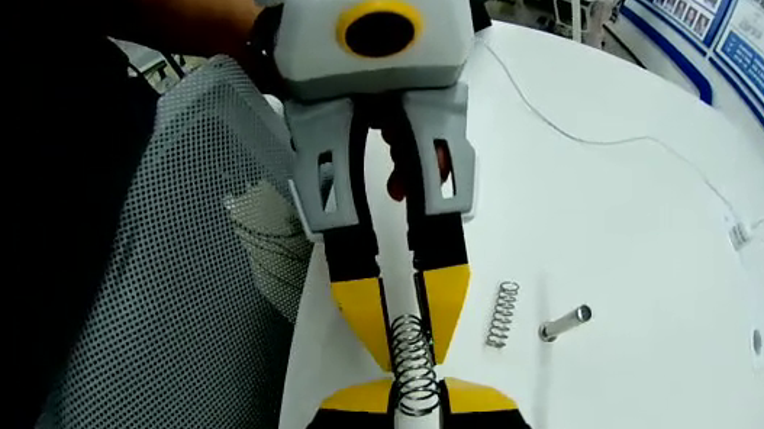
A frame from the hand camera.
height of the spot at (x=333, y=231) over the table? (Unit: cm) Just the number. 11.9
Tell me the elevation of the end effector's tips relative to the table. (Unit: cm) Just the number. 8.8
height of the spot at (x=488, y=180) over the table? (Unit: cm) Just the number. 0.0
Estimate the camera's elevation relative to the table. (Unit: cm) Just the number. 22.7
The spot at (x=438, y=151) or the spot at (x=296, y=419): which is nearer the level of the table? spot at (x=296, y=419)
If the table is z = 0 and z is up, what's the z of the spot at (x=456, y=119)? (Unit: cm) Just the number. 14.1
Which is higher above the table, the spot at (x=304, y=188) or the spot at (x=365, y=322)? spot at (x=304, y=188)
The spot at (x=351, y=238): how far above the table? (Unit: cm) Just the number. 11.7
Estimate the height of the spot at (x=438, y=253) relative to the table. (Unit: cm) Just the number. 11.4
